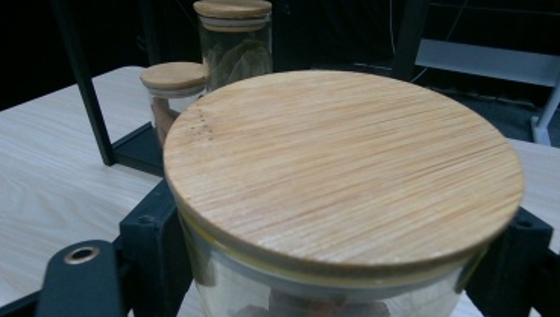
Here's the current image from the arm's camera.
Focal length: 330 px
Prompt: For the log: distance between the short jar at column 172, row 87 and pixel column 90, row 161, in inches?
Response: Somewhere around 6.3 in.

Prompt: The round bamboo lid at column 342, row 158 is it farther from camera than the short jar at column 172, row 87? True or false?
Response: false

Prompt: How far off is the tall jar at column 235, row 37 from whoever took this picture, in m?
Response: It's about 0.274 m away.

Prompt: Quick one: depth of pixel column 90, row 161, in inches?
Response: The camera is 15.3 in from pixel column 90, row 161.

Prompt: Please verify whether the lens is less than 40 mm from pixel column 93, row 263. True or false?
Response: false

